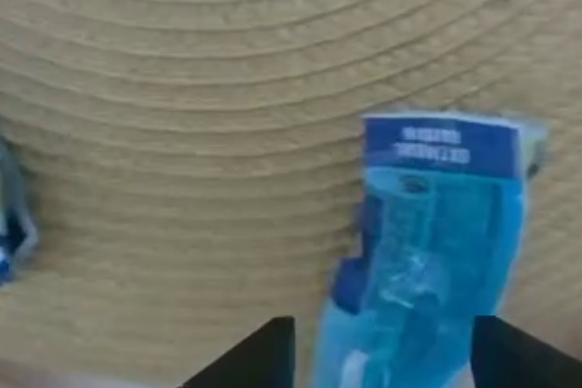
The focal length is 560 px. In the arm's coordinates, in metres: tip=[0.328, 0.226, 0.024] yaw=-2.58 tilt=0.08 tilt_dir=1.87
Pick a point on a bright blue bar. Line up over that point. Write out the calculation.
Bright blue bar: at (413, 335)
Going straight down, the gripper lands at: (382, 303)
Offset right in the image ≈ 0.007 m
Offset up in the image ≈ -0.008 m
Image right, in the arm's axes = (cos(yaw), sin(yaw)) = (cos(-2.58), sin(-2.58)) = (-0.846, -0.533)
Image up, in the arm's axes = (-sin(yaw), cos(yaw)) = (0.533, -0.846)
Move = offset right × image right + offset up × image up = 0.007 × (-0.846, -0.533) + (-0.008) × (0.533, -0.846) = (-0.010, 0.003) m
Target = tip + move = (0.328, 0.226) + (-0.010, 0.003) = (0.318, 0.229) m
Distance to move = √((-0.010)² + 0.003²) = 0.010 m
Already lined up (within 0.02 m)? 0.010 < 0.02, so yes
